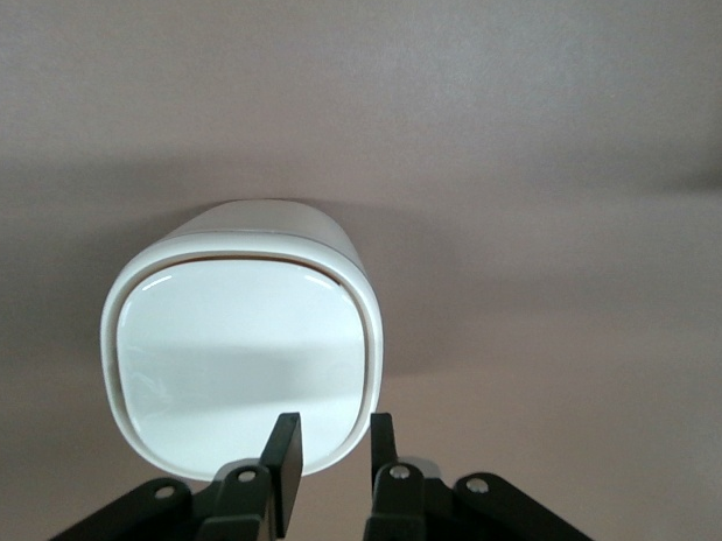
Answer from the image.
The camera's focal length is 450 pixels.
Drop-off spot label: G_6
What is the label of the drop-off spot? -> The drop-off spot is labelled G_6.
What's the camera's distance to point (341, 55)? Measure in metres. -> The camera's distance to point (341, 55) comes out to 0.289 m.
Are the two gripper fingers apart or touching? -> Apart, with a gap between them.
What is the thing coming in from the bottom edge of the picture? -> It is a black two-fingered robot gripper.
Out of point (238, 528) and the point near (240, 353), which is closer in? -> In the depth comparison of point (238, 528) and the point near (240, 353), the closer one is point (238, 528).
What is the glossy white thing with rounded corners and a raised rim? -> It looks like a white container or housing with a smooth, shiny face, but exactly what it is isn't clear.
